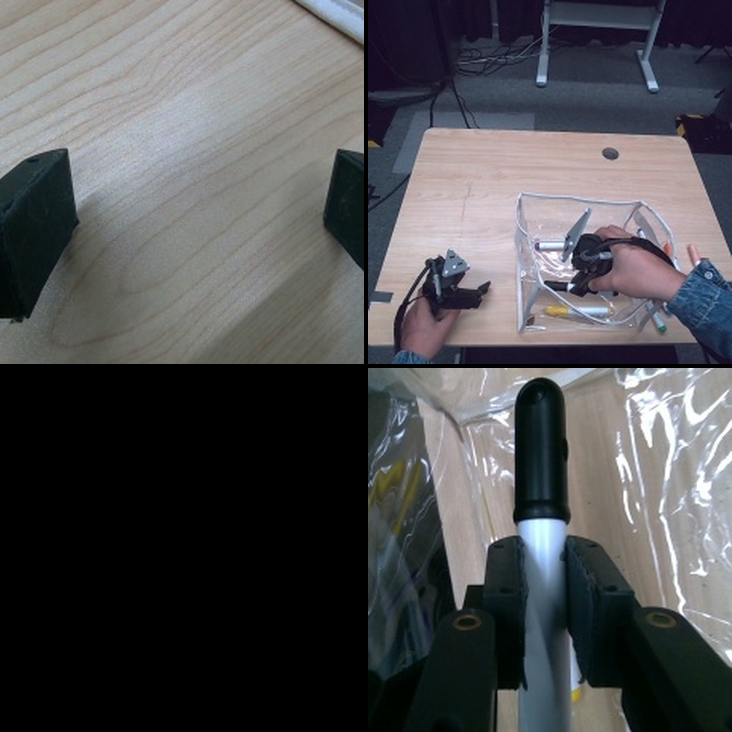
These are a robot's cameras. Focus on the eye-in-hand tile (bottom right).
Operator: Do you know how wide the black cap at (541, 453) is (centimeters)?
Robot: 1.8 cm
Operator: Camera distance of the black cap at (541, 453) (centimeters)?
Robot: 11.2 cm
